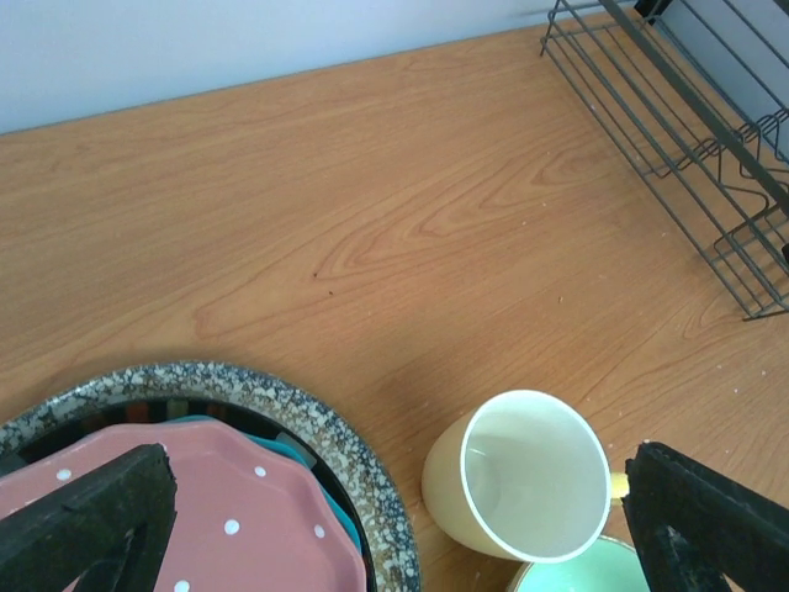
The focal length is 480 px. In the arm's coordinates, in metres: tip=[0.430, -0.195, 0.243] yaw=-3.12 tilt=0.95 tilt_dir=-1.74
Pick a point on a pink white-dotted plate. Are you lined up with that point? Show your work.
Pink white-dotted plate: at (255, 527)
Spot straight below the gripper: (308, 524)
Error right in the image ≈ -0.026 m
Error up in the image ≈ -0.001 m
Image right, in the arm's axes = (cos(yaw), sin(yaw)) = (cos(-3.12), sin(-3.12)) = (-1.000, -0.022)
Image up, in the arm's axes = (-sin(yaw), cos(yaw)) = (0.022, -1.000)
Move = error right × image right + error up × image up = -0.026 × (-1.000, -0.022) + (-0.001) × (0.022, -1.000) = (0.026, 0.002) m
New position = tip + move = (0.430, -0.195) + (0.026, 0.002) = (0.456, -0.193) m
Length of the move = √(0.026² + 0.002²) = 0.026 m
Lined up (within 0.02 m)? 0.026 ≥ 0.02, so no
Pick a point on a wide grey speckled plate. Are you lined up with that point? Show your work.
Wide grey speckled plate: at (212, 381)
Spot straight below the gripper: (308, 524)
Error right in the image ≈ -0.062 m
Error up in the image ≈ 0.080 m
Image right, in the arm's axes = (cos(yaw), sin(yaw)) = (cos(-3.12), sin(-3.12)) = (-1.000, -0.022)
Image up, in the arm's axes = (-sin(yaw), cos(yaw)) = (0.022, -1.000)
Move = error right × image right + error up × image up = -0.062 × (-1.000, -0.022) + 0.080 × (0.022, -1.000) = (0.064, -0.079) m
New position = tip + move = (0.430, -0.195) + (0.064, -0.079) = (0.494, -0.274) m
Length of the move = √(0.064² + (-0.079)²) = 0.102 m
Lined up (within 0.02 m)? 0.102 ≥ 0.02, so no
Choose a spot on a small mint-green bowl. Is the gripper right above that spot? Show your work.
Small mint-green bowl: at (607, 567)
Spot straight below the gripper: (308, 524)
Error right in the image ≈ 0.175 m
Error up in the image ≈ -0.020 m
Image right, in the arm's axes = (cos(yaw), sin(yaw)) = (cos(-3.12), sin(-3.12)) = (-1.000, -0.022)
Image up, in the arm's axes = (-sin(yaw), cos(yaw)) = (0.022, -1.000)
Move = error right × image right + error up × image up = 0.175 × (-1.000, -0.022) + (-0.020) × (0.022, -1.000) = (-0.175, 0.016) m
New position = tip + move = (0.430, -0.195) + (-0.175, 0.016) = (0.255, -0.179) m
Length of the move = √((-0.175)² + 0.016²) = 0.176 m
Lined up (within 0.02 m)? 0.176 ≥ 0.02, so no
